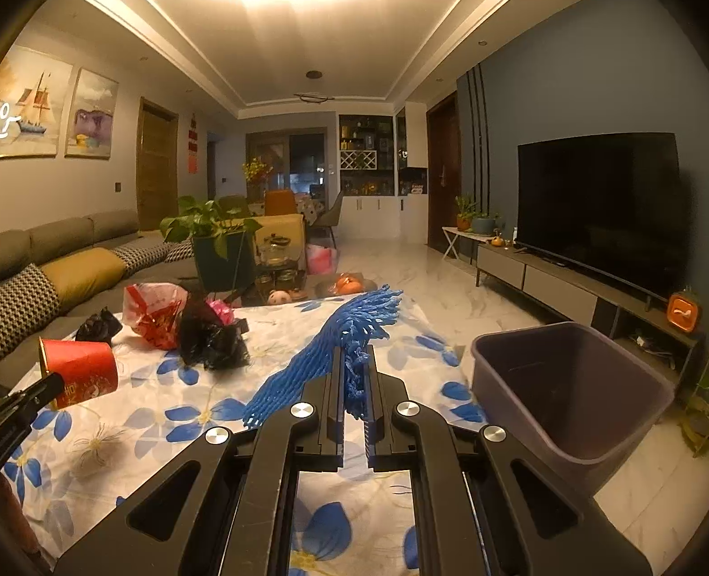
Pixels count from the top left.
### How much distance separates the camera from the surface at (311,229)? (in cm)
The surface at (311,229) sits about 363.6 cm away.

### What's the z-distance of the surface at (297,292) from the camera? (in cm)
The depth is 89.9 cm.

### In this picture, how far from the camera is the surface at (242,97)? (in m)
3.501 m from the camera.

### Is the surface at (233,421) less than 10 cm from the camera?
Nope

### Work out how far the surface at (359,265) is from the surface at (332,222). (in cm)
I'd say 88.4 cm.

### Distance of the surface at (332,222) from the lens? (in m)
I'd estimate 3.659 m.

